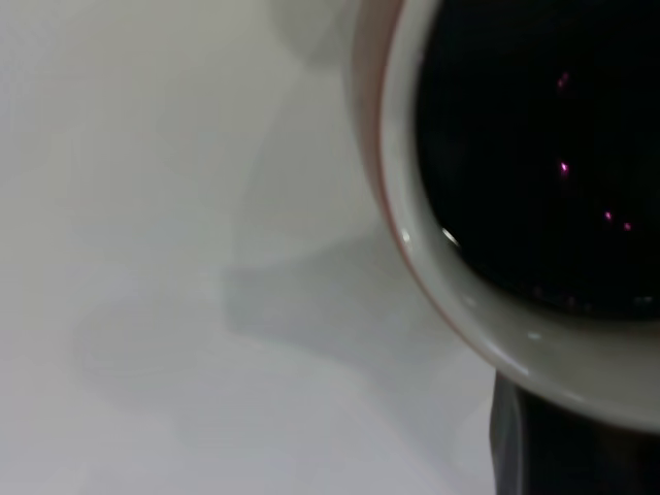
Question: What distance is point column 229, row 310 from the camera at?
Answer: The distance between the lens and point column 229, row 310 is 20.1 centimetres.

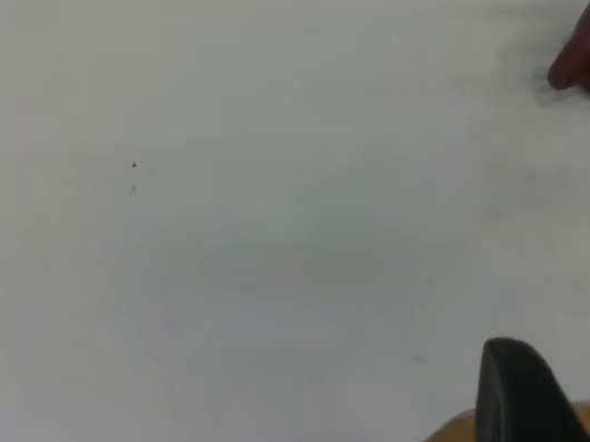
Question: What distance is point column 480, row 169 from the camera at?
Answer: The distance between the lens and point column 480, row 169 is 54.0 centimetres.

